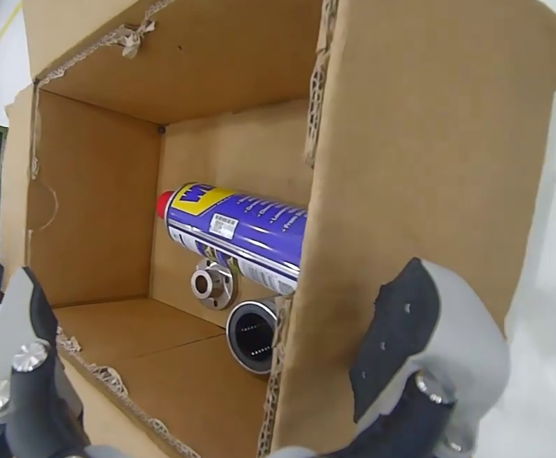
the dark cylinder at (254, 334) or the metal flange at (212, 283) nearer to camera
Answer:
Closer: the dark cylinder
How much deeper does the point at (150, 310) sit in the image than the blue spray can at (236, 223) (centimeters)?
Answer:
It's 11.2 cm deeper.
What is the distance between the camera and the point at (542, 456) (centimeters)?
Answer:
Approximately 20.8 cm.
